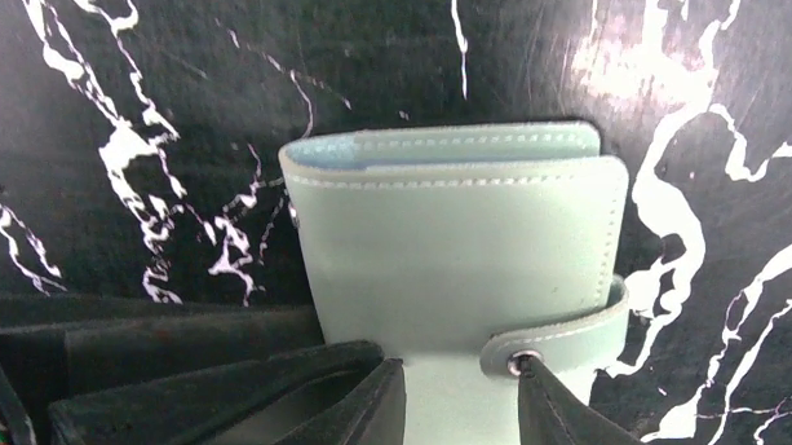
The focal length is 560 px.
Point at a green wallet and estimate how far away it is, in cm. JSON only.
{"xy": [460, 217], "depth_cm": 13.1}
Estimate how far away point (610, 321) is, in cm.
15.2
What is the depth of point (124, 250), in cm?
15.7
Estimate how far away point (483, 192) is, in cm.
12.7
